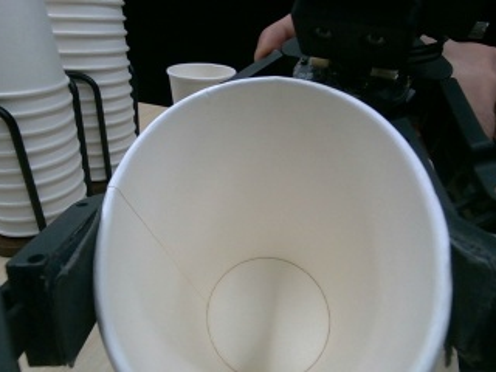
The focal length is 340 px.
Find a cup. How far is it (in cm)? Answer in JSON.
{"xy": [273, 233], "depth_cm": 13.1}
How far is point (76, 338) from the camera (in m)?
0.070
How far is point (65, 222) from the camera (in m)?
0.077
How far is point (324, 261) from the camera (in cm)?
11.5
